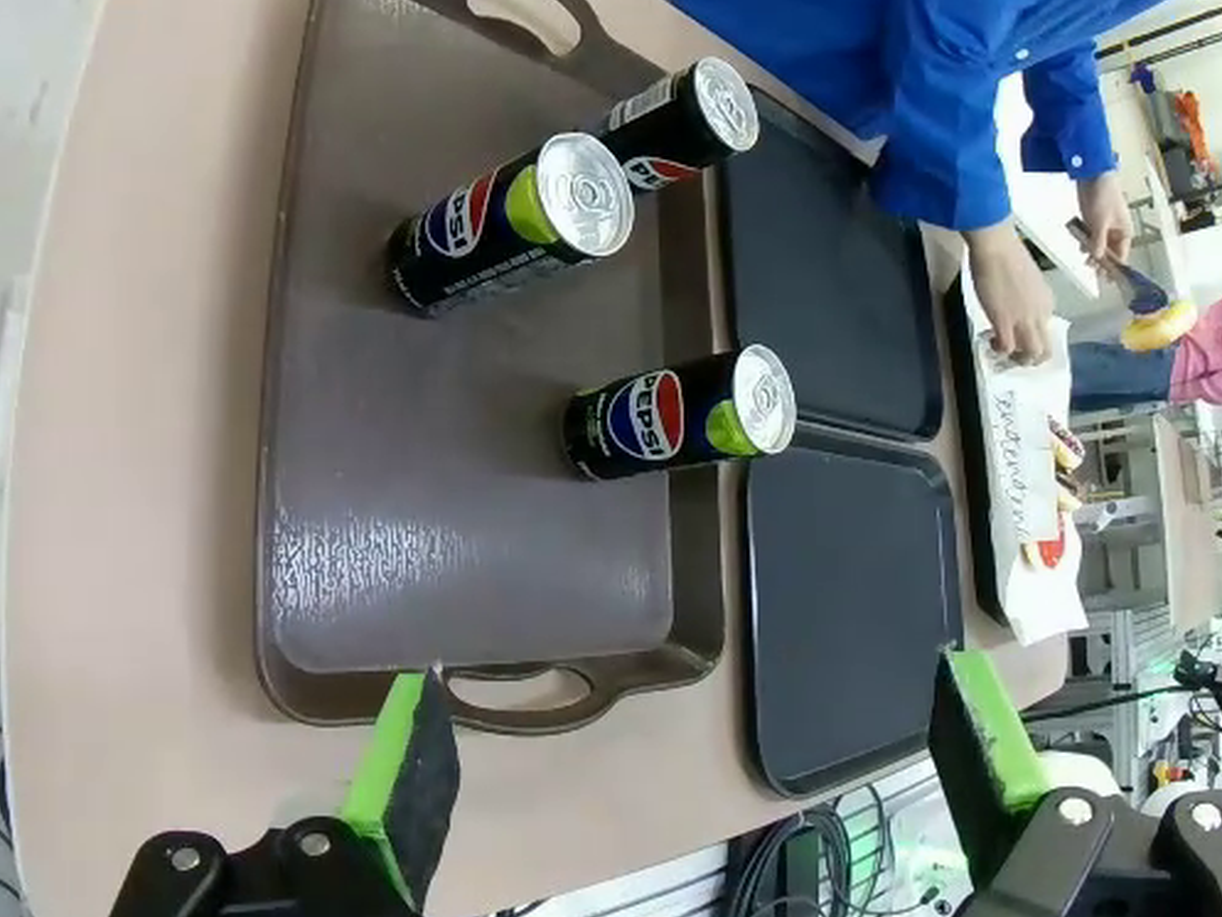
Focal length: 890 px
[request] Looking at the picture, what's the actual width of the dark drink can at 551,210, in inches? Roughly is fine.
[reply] About 2 in.
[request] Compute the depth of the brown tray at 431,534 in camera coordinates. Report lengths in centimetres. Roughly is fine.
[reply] About 40 cm.
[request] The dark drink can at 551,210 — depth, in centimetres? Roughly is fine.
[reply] About 32 cm.
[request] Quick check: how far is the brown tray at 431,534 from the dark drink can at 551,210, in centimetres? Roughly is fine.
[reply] About 17 cm.
